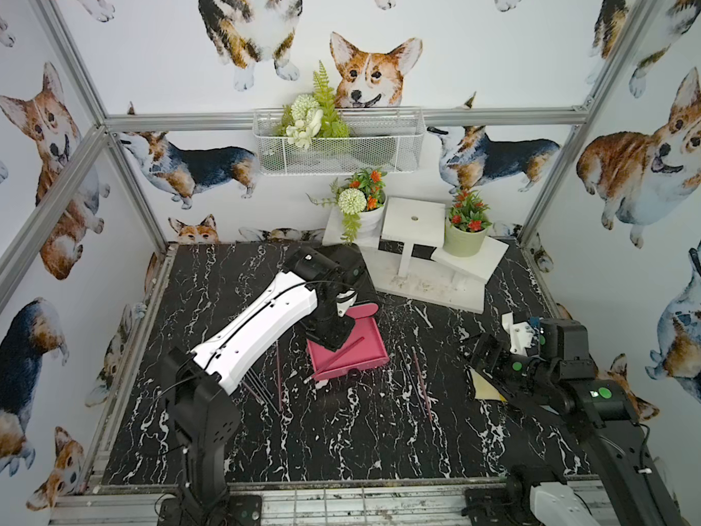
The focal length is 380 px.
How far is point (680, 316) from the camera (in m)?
0.743
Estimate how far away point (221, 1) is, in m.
0.774
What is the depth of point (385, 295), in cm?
110.4
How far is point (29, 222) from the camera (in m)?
0.698
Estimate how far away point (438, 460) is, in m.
0.820
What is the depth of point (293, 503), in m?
0.773
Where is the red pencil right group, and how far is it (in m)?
(423, 391), 0.917 m
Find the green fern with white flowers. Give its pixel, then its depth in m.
(309, 117), 0.801 m
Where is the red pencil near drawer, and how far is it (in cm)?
(278, 359), 97.5 cm
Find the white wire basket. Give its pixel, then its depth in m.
(384, 134), 0.955 m
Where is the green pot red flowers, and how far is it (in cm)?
(467, 222), 90.6 cm
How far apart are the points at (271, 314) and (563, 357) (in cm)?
43.6
